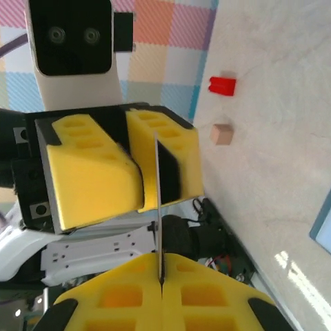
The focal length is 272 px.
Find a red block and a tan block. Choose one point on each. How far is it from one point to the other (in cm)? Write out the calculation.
Red block: pixel (222, 85), depth: about 50.4 cm
Tan block: pixel (221, 134), depth: about 50.3 cm
Gap in the image plane: about 9.2 cm
Depth gap = 50.4 - 50.3 = 0.1 cm
Distance = sqrt(gap in the image plane^2 + depth gap^2) = sqrt(9.2^2 + 0.1^2) = 9.2 cm
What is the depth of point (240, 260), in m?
0.470
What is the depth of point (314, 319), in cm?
33.5
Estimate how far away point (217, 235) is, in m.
0.509
